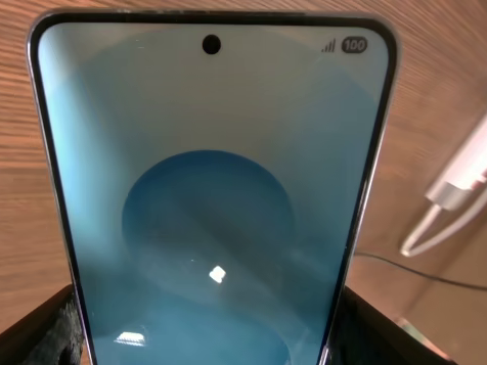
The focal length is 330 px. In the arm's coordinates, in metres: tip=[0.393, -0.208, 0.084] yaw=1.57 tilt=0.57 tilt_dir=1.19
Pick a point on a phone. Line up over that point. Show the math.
Phone: pixel (213, 108)
Spot straight below the gripper: (207, 302)
Error right in the picture ≈ 0.004 m
Error up in the picture ≈ 0.057 m
Picture right, in the arm's axes = (cos(yaw), sin(yaw)) = (cos(1.57), sin(1.57)) = (0.001, 1.000)
Picture up, in the arm's axes = (-sin(yaw), cos(yaw)) = (-1.000, 0.001)
Move = error right × picture right + error up × picture up = 0.004 × (0.001, 1.000) + 0.057 × (-1.000, 0.001) = (-0.057, 0.004) m
Goal = tip + move = (0.393, -0.208) + (-0.057, 0.004) = (0.336, -0.204) m
Distance to move = √((-0.057)² + 0.004²) = 0.057 m
Lined up before the move (within 0.02 m)? 0.057 ≥ 0.02, so no
